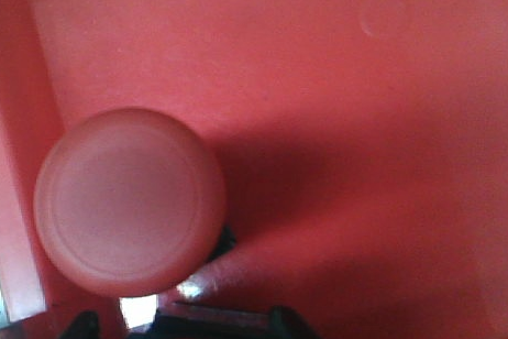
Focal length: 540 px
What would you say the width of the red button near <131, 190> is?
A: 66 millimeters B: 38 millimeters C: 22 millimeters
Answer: B: 38 millimeters
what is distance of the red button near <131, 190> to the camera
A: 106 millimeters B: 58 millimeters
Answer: A: 106 millimeters
